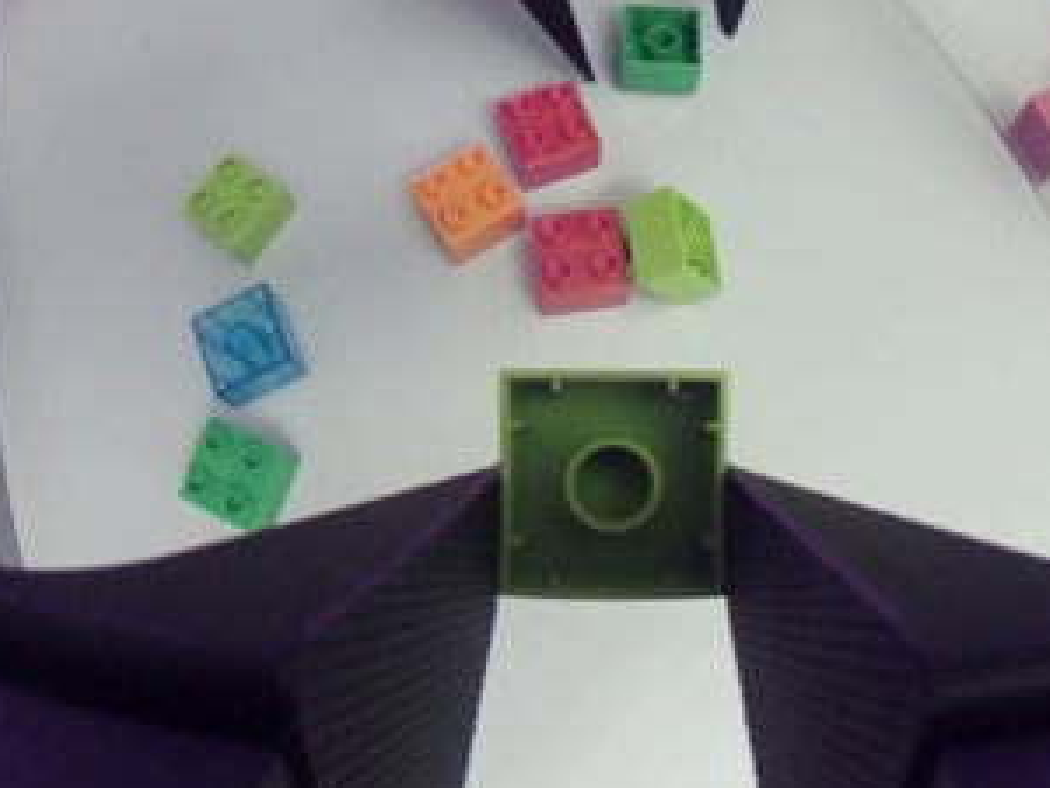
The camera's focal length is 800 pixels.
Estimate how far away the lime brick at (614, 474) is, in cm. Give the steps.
True size ≈ 3.0 cm
Endpoints: (614, 372), (614, 597)
Size in the image = 597 − 372 = 225 px
Depth = focal length × true size / size in the image = 800 × 3.0 / 225 = 10.7 cm
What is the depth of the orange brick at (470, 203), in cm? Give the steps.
True size ≈ 3.7 cm
Endpoints: (444, 159), (494, 244)
Size in the image = √((494 − 444)² + (244 − 159)²) = 99 px
Depth = focal length × true size / size in the image = 800 × 3.7 / 99 = 29.9 cm
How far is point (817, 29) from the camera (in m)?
0.35
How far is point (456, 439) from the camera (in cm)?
27.0
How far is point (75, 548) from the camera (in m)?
0.24
